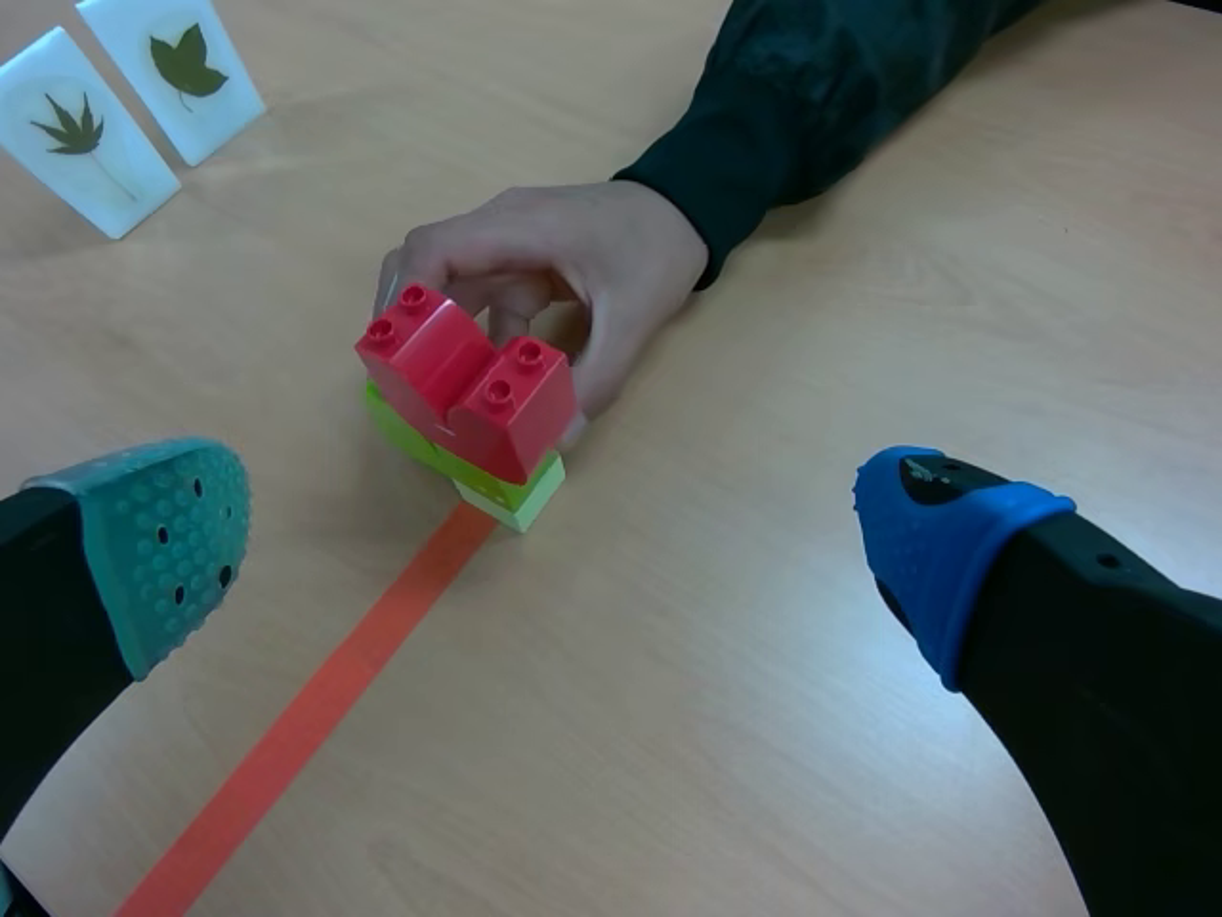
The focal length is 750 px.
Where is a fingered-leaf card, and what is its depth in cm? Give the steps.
Position in the image: (84, 130)
Edge pixels: (32, 173), (122, 105)
Size in pixels = √((122 − 32)² + (173 − 105)²) = 113 px
Real size ≈ 5.6 cm
Distance from the camera = focal length × real size ÷ size in pixels = 750 × 5.6 ÷ 113 = 37.2 cm
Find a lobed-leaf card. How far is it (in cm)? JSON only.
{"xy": [186, 63], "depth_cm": 40.6}
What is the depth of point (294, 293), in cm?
39.1
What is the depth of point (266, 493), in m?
0.335
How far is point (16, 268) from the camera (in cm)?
41.4
